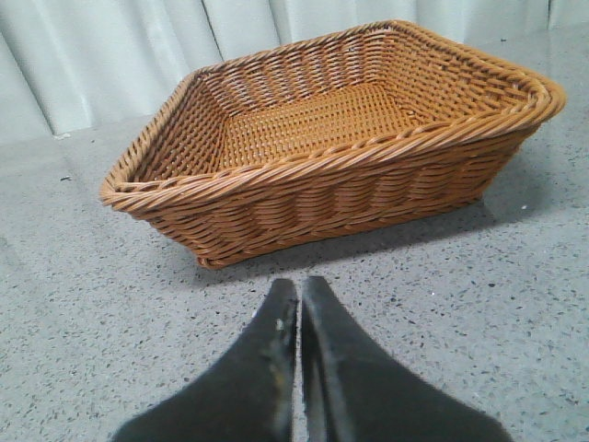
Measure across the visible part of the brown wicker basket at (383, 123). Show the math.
Real span: about 23.7 cm
Edges: (101, 193), (552, 82)
Span in the image = sqrt((552 - 101)^2 + (193 - 82)^2) = 464 px
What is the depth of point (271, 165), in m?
0.215
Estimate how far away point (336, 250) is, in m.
0.264
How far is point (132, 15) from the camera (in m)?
0.615
